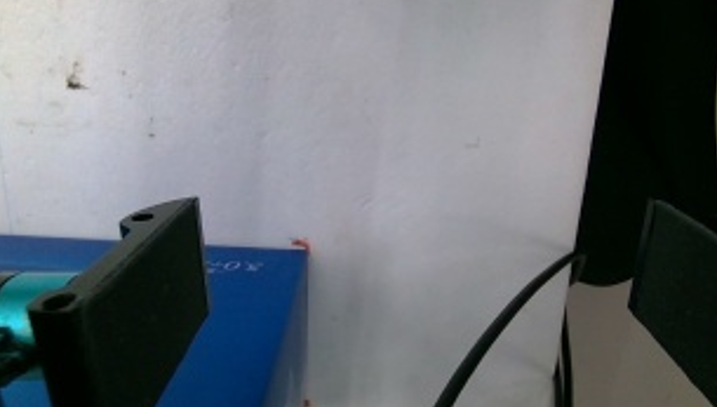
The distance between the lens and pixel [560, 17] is 9.5 in.
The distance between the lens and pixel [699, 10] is 13.0 in.
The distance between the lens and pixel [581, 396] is 39.8 in.
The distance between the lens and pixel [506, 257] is 10.6 in.
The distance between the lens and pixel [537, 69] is 9.7 in.
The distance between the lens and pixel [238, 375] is 6.3 in.
